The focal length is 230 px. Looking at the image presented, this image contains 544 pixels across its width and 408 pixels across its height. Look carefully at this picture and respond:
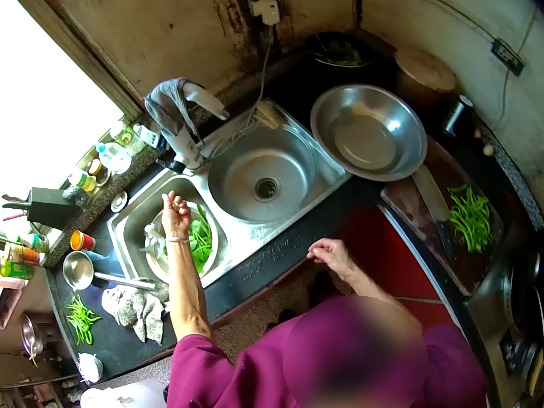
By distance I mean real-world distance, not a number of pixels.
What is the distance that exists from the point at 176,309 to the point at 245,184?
1.848 feet

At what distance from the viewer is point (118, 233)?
2.269ft

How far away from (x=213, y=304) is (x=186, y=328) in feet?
0.77

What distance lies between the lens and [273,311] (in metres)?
1.27

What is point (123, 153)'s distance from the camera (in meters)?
0.65

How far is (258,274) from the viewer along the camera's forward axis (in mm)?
577

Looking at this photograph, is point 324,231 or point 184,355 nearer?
point 184,355

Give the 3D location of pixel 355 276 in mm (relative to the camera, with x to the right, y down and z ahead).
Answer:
(179, 151, 453)

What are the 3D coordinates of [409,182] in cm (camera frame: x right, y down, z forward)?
(38.9, -6.5, 56.5)

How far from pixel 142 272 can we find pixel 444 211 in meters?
0.97

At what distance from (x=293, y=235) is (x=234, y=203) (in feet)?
1.04

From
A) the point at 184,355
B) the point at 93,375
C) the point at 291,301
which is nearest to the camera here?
the point at 184,355

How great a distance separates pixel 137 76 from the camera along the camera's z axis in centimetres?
48.5

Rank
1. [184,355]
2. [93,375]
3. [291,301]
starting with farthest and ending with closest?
[291,301]
[93,375]
[184,355]

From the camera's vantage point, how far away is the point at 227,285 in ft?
1.91

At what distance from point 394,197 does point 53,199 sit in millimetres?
1093

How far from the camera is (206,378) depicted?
193mm

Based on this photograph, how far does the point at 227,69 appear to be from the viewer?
656mm

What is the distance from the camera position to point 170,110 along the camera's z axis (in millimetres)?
430

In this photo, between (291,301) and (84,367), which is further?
(291,301)

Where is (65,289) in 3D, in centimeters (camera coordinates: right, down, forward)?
(-89.2, 36.1, 64.4)

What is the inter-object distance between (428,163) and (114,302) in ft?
3.44
